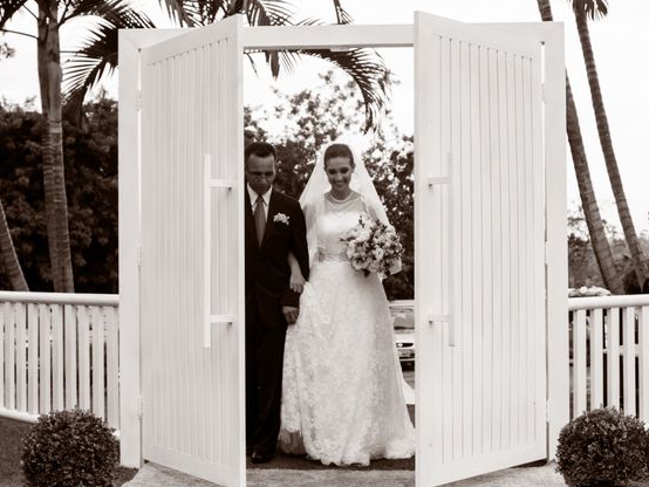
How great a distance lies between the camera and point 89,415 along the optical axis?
17.4 feet

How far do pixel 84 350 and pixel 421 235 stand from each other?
310cm

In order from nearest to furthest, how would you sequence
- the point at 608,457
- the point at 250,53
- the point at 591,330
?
the point at 608,457 → the point at 591,330 → the point at 250,53

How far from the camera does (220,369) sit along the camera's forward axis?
649 centimetres

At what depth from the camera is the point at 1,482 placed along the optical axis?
6911 mm

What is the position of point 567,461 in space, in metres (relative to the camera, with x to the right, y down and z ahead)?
(1.14, 1.03, 5.16)

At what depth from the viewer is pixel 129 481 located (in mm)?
6861

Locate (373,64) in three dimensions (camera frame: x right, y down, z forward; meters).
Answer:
(0.59, -2.15, 13.24)

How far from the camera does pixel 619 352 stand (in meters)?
7.83

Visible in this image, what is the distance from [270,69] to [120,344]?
6045 millimetres

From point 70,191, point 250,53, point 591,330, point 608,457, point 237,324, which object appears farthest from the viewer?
point 70,191

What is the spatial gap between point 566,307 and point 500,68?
65.0 inches

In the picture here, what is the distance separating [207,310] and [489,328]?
5.91ft

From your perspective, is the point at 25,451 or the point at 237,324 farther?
the point at 237,324

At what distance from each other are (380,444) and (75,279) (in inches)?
938

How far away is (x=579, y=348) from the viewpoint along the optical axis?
756 cm

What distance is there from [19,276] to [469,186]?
29.6ft

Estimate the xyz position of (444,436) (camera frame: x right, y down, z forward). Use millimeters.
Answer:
(708, 1137, 6475)

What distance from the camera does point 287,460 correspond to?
7.65 meters

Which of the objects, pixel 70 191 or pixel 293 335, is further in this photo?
pixel 70 191

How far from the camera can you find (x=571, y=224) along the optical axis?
3357 centimetres

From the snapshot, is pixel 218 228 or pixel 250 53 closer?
pixel 218 228

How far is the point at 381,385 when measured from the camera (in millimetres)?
7698
